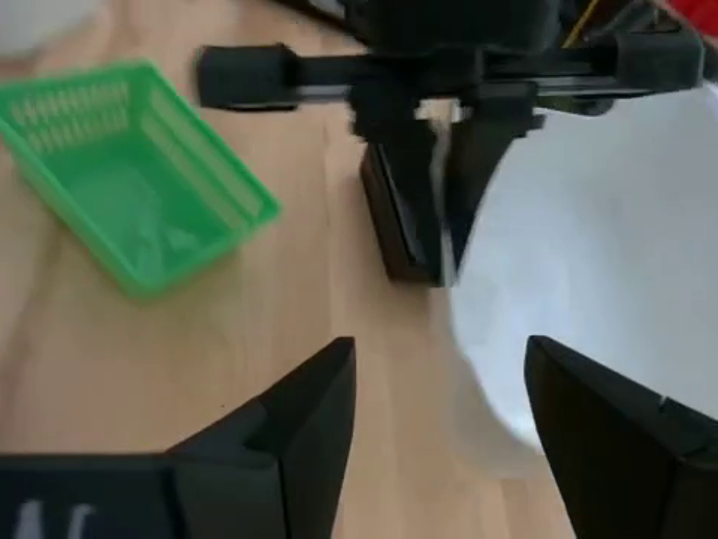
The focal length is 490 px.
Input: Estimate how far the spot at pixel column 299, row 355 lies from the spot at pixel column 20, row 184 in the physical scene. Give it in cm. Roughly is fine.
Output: About 21 centimeters.
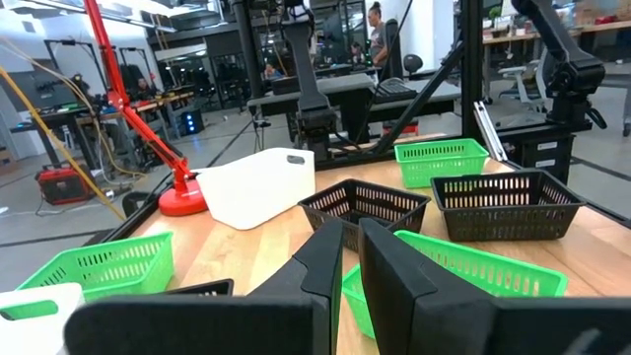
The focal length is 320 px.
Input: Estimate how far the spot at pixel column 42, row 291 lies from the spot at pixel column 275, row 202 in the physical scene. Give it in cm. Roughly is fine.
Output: About 33 centimeters.
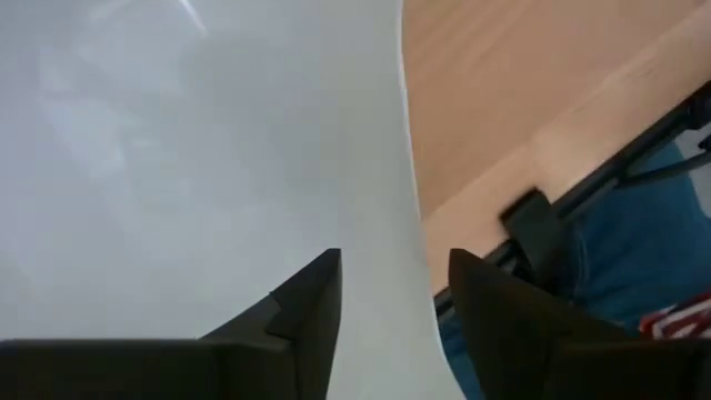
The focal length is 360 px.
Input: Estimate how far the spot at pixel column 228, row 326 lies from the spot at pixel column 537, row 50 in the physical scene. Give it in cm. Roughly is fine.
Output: About 19 centimeters.
